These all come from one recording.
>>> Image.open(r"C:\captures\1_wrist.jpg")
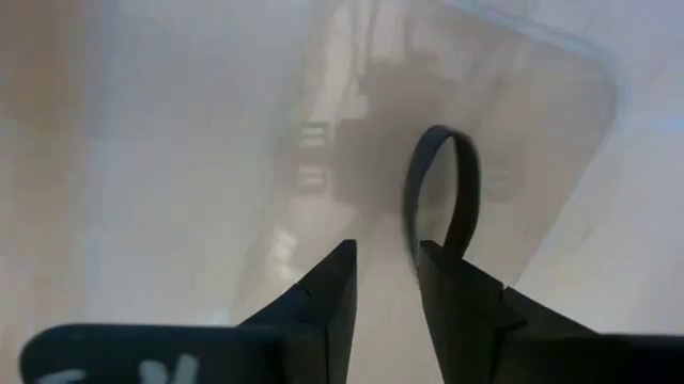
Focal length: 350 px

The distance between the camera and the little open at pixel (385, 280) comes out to 6.2 inches.
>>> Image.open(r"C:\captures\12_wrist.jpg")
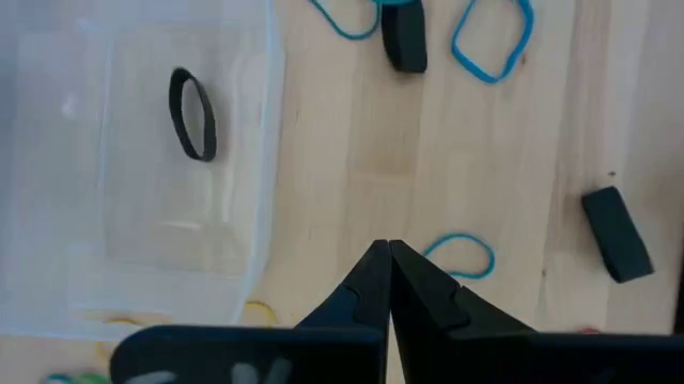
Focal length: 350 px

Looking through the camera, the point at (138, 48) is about 9.4 inches away.
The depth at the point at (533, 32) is 9.2 inches.
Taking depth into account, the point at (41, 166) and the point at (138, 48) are 4.3 inches apart.
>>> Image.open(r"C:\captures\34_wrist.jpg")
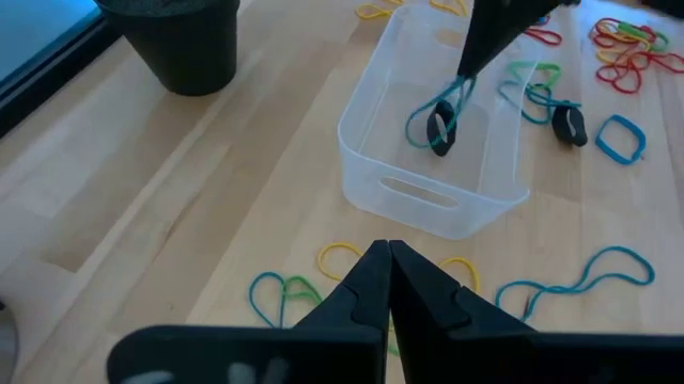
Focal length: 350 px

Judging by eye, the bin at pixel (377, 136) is 13.9 inches from the camera.
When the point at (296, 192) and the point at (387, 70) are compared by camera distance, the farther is the point at (387, 70).
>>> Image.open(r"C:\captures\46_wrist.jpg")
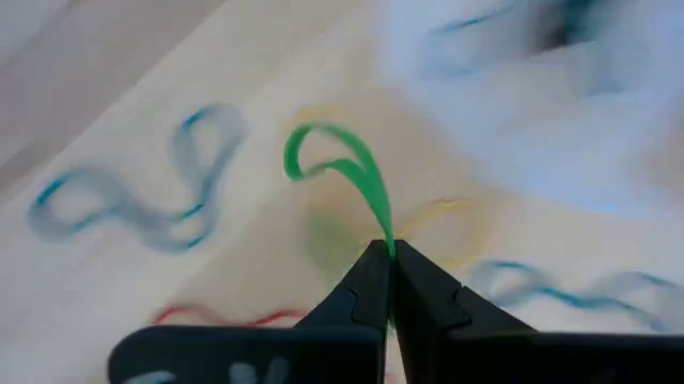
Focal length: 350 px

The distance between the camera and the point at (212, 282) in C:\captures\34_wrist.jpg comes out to 10.4 inches.
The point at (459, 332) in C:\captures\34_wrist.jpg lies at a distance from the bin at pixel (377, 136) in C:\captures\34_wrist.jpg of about 12.2 inches.
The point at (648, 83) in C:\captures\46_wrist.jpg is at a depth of 8.8 inches.
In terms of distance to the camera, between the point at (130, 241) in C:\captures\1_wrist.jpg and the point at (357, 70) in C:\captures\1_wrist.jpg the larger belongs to the point at (130, 241) in C:\captures\1_wrist.jpg.
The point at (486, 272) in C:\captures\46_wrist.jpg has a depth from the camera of 8.5 inches.
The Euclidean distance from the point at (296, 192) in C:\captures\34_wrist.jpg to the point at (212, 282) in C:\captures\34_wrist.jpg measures 4.0 inches.
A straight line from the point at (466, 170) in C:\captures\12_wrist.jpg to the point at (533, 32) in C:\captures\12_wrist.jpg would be 4.1 inches long.
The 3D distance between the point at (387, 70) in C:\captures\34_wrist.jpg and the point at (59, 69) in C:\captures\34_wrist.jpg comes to 13.5 inches.
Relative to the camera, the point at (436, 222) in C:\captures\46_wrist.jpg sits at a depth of 8.2 inches.
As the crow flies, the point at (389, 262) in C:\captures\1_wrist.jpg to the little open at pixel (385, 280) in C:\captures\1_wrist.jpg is 0.4 inches.
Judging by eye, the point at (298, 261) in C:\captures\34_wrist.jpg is 11.0 inches from the camera.
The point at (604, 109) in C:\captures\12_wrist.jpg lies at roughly 9.2 inches from the camera.
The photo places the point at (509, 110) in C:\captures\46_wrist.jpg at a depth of 8.3 inches.
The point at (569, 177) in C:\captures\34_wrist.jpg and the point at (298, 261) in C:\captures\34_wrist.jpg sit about 11.0 inches from each other.
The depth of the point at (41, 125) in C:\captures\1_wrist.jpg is 6.1 inches.
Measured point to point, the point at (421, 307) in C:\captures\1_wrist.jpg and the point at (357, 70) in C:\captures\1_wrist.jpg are 4.2 inches apart.
